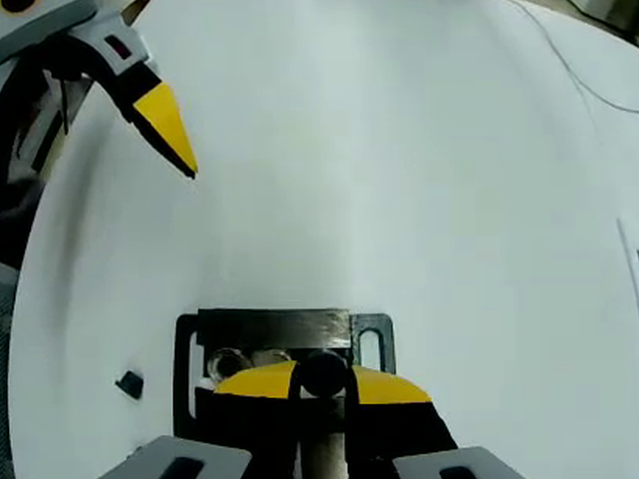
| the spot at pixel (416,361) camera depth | 19.3cm. |
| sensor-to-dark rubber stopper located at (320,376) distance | 12.3cm. |
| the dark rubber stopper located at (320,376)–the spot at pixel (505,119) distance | 28.8cm. |
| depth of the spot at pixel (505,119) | 27.1cm. |
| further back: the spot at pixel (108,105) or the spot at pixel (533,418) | The spot at pixel (108,105). |
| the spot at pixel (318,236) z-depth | 22.5cm. |
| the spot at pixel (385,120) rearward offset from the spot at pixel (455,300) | 5.8cm. |
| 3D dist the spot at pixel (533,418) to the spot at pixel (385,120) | 26.5cm. |
